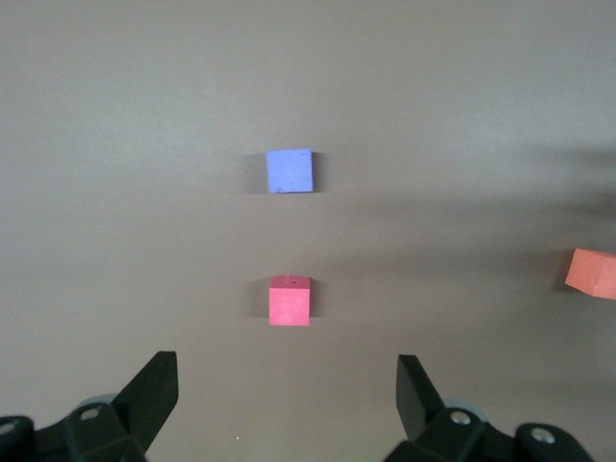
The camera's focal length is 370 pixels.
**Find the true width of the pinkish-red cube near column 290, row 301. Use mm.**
Roughly 64 millimetres.

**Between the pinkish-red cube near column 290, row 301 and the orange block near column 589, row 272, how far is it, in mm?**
Best guess: 466 millimetres.

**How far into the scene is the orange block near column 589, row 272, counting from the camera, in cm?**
The camera is 57.4 centimetres from the orange block near column 589, row 272.

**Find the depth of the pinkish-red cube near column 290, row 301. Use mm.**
Looks like 555 millimetres.

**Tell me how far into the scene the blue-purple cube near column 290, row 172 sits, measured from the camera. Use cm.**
Looks like 52.2 centimetres.

